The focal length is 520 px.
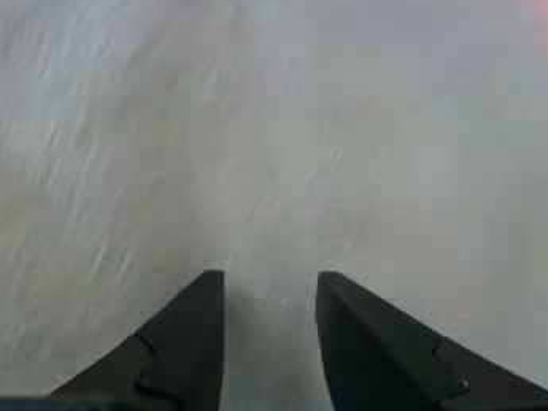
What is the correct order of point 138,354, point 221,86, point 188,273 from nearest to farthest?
point 138,354 → point 188,273 → point 221,86

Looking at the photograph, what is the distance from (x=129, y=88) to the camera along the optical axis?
0.422 ft

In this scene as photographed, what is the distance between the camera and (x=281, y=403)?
11.4 centimetres

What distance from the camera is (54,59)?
12.6cm

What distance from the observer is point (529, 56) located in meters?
0.18

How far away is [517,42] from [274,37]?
0.09 m

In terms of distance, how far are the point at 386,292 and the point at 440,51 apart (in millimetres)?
82

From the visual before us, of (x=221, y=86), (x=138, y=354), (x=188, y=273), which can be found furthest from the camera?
(x=221, y=86)

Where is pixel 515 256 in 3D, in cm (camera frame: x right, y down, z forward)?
(6.7, 1.4, 14.8)

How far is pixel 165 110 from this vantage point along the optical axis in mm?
130

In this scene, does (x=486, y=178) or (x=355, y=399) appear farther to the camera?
(x=486, y=178)

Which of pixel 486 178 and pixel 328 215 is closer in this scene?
pixel 328 215

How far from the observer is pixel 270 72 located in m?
0.14

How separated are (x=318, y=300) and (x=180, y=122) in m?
0.06

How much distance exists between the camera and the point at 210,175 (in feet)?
0.42

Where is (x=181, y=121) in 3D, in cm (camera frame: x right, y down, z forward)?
(-2.4, -2.1, 13.1)

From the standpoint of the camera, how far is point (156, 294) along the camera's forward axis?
0.373 ft

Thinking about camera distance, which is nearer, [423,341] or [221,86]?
[423,341]

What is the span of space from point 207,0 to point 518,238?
111mm

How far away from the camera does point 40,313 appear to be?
104 mm

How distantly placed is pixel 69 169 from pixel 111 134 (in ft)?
0.04

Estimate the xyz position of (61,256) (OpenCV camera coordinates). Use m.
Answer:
(-0.046, 0.011, 0.109)

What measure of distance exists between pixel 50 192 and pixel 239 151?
47mm
